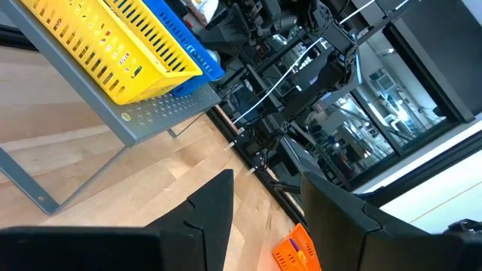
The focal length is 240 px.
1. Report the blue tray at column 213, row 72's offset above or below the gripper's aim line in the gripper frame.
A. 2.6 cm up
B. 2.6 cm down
A
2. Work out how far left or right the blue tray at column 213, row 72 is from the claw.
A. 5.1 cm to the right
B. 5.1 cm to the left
B
